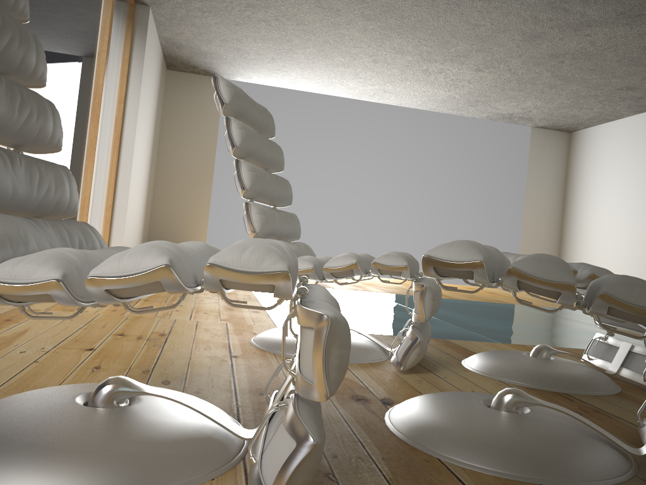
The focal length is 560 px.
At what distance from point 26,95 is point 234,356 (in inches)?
40.8

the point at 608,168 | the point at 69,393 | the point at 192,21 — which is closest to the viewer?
the point at 69,393

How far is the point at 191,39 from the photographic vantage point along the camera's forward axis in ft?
19.9

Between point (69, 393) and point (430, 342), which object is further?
point (430, 342)

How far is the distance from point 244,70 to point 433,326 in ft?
16.1

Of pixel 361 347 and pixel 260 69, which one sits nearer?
pixel 361 347

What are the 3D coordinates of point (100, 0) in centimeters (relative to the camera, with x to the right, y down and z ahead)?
(-156, -158, 393)

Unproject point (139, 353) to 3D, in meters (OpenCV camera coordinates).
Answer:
(-0.57, 0.40, 1.74)

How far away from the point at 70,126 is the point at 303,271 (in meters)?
2.34

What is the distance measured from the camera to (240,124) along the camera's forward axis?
2031mm

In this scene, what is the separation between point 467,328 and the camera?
10.4 ft

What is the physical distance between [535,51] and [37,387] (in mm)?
5336

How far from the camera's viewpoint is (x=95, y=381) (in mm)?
1396

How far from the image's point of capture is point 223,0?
16.3 ft

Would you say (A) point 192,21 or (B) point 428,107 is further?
(B) point 428,107

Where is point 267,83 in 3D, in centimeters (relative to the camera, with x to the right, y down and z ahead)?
(-74, -190, 747)

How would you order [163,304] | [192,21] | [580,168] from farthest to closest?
1. [580,168]
2. [192,21]
3. [163,304]

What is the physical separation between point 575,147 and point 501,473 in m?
8.21

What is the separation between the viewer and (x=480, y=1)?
447 cm

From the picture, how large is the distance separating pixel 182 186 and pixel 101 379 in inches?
242

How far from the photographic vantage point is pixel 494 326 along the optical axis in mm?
3404

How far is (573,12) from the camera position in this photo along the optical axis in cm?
449

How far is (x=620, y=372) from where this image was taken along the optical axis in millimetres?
2061
